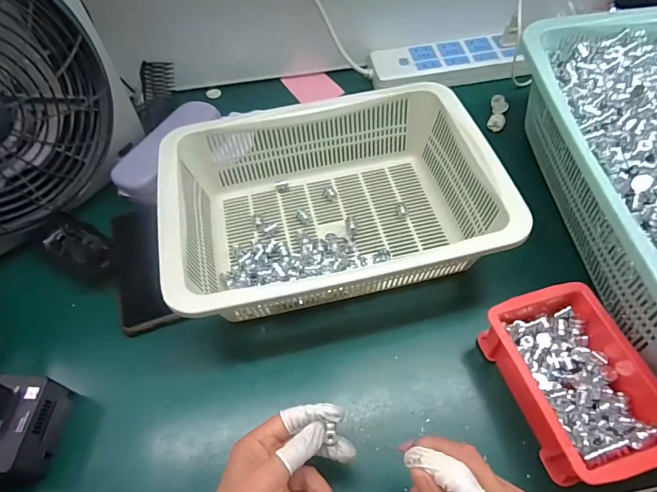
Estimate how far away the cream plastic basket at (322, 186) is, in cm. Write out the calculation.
Edges: (158, 265), (516, 186)
Actual span ≈ 39.8 cm
Span in the image = √((516 − 158)² + (265 − 186)²) = 367 px
Focal length ≈ 410 px
Depth = focal length × actual span ÷ span in the image = 410 × 39.8 ÷ 367 = 44.5 cm
